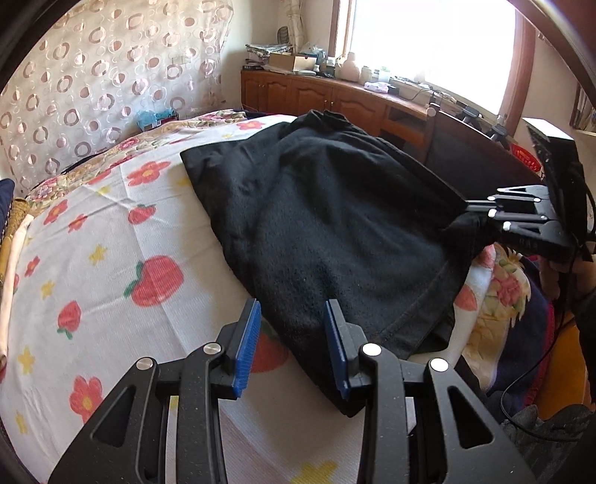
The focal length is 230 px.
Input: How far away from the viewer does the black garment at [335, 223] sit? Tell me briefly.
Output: Around 18.7 cm.
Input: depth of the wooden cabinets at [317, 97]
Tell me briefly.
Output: Maybe 125.4 cm.
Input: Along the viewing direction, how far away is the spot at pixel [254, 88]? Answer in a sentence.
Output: The spot at pixel [254, 88] sits about 158.5 cm away.
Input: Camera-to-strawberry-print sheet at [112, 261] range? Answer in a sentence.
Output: It's 16.4 cm away.
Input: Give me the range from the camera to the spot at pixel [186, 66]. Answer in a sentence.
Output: Its depth is about 124.8 cm.
